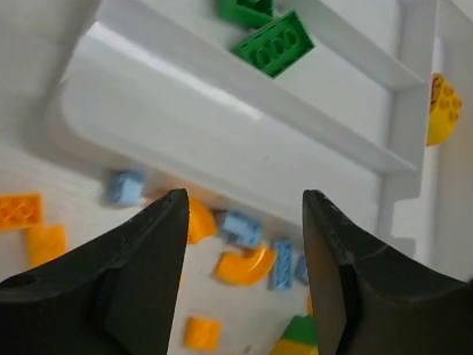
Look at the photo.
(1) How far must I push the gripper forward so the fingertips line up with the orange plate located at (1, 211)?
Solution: About 2.1 centimetres.
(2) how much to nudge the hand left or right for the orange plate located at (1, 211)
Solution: 11.2 centimetres left.
